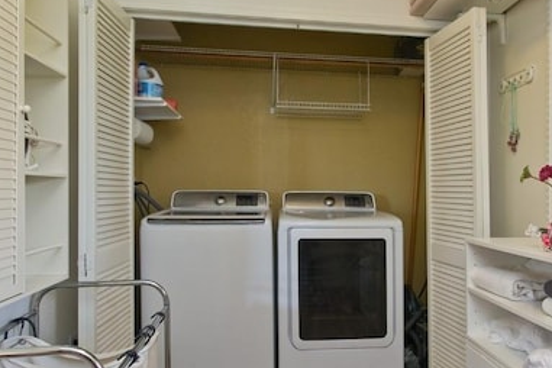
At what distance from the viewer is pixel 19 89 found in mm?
1434

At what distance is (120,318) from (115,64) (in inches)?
44.9

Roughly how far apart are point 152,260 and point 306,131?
140 centimetres

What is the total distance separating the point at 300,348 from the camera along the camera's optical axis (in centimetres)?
237

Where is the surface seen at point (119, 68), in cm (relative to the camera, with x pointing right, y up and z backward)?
(-70, 52, -216)

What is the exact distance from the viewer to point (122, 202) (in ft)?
7.17

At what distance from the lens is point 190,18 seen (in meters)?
2.39

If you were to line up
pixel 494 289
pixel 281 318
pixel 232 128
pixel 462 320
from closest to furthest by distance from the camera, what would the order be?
pixel 494 289 → pixel 462 320 → pixel 281 318 → pixel 232 128

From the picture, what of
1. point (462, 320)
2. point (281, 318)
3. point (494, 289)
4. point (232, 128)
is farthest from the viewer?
point (232, 128)

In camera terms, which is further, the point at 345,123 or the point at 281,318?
the point at 345,123

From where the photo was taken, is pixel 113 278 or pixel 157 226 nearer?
pixel 113 278

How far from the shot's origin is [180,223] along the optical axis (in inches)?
96.2

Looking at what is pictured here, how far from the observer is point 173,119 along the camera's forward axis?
301 centimetres

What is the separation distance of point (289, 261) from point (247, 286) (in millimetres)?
263

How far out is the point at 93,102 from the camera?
6.11 feet

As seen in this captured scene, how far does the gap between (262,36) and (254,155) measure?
2.71 ft

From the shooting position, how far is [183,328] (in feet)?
7.81

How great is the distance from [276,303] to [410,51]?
6.52 feet

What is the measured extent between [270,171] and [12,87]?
1908 millimetres

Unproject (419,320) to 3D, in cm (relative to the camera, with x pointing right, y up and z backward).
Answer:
(93, -88, -271)

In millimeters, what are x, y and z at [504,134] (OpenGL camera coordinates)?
(1203, 261, -2232)

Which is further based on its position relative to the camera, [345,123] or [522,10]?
[345,123]

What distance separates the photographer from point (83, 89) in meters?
1.85
